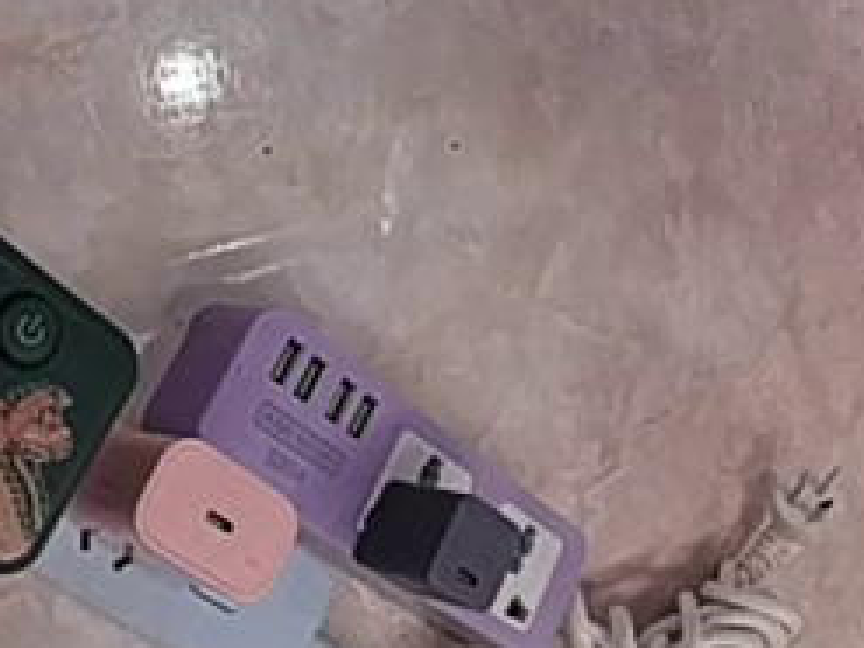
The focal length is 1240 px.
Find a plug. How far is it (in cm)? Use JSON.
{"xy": [442, 544], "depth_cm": 32.8}
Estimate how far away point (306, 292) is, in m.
0.379
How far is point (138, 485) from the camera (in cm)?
26.5
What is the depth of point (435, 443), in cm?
36.9
